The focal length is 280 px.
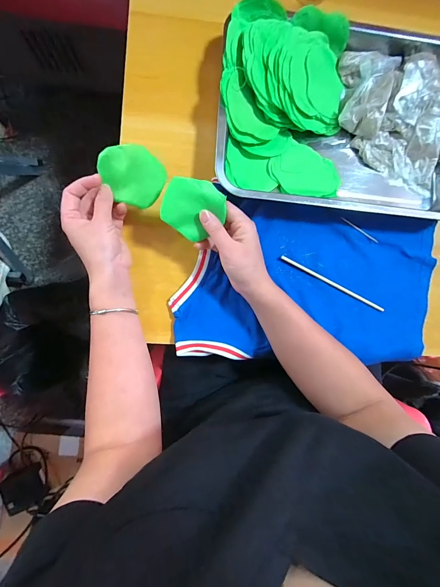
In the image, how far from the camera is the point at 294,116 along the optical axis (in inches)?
15.32

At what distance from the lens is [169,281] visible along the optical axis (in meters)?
0.38

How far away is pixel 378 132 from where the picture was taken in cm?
41.6

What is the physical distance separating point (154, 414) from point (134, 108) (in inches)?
16.59

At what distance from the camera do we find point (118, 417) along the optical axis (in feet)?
1.04

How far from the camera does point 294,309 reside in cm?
34.9

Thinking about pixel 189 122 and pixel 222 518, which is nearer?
pixel 222 518

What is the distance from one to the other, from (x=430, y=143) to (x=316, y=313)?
0.31 metres

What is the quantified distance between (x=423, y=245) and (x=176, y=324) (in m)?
0.39

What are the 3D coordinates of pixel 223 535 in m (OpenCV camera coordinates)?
(0.003, 0.169, 0.194)

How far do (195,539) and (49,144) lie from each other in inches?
42.11

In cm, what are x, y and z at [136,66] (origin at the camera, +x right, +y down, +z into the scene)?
(-12.1, -32.6, 40.0)

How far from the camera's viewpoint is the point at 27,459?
676 millimetres

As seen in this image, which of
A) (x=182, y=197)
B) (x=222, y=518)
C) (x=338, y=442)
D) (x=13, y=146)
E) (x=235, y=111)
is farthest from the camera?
(x=13, y=146)

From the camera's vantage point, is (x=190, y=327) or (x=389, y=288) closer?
(x=190, y=327)

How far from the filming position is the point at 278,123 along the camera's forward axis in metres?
0.40

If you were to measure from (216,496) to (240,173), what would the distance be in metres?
0.36

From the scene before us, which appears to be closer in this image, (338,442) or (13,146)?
(338,442)

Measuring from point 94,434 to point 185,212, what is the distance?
27.5cm

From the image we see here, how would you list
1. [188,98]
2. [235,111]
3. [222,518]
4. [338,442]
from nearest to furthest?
1. [222,518]
2. [338,442]
3. [235,111]
4. [188,98]

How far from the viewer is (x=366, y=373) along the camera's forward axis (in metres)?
0.36

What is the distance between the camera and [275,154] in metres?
0.39

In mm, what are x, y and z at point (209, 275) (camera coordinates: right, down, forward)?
(-15, -24, 379)
